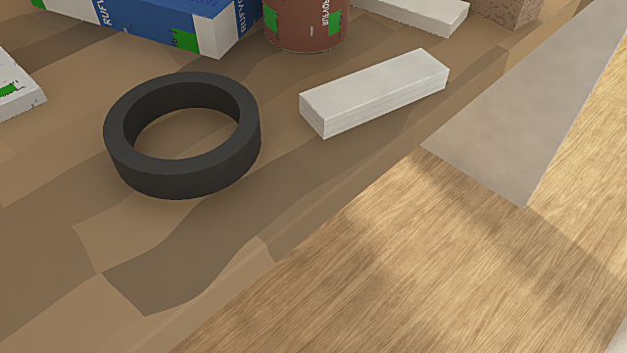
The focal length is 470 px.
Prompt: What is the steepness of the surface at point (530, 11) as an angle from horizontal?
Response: Roughly 90 degrees.

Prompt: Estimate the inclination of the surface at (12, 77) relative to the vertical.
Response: Roughly 90 degrees.

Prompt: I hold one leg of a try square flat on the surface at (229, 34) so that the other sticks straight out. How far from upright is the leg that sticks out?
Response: Roughly 90 degrees.

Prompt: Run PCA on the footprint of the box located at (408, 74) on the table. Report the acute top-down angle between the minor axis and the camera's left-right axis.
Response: Roughly 58 degrees.

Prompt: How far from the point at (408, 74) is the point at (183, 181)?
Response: Roughly 18.3 cm.

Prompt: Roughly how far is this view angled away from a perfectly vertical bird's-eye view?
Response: Roughly 41 degrees.

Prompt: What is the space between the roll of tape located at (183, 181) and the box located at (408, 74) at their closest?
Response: Roughly 3.3 cm.

